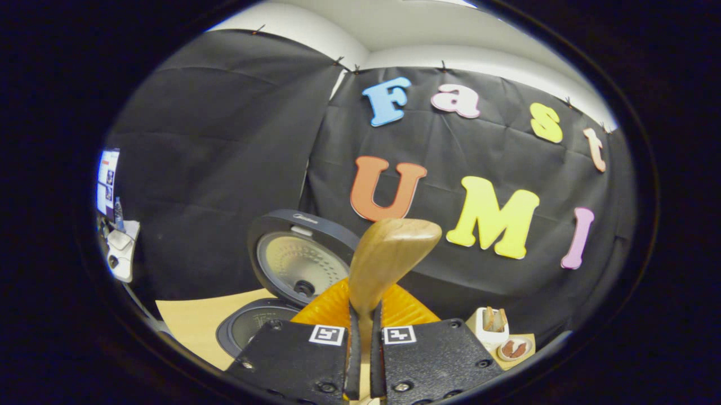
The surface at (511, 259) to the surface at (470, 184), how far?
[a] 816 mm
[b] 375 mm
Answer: b
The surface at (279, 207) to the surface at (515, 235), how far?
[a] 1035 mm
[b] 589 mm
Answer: a
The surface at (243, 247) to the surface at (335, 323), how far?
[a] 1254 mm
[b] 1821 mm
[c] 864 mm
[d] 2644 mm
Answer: c
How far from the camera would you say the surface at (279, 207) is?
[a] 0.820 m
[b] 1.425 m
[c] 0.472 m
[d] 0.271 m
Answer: a
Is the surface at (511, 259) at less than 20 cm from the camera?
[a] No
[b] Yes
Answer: a
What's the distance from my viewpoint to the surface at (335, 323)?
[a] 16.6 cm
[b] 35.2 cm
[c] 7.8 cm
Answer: c
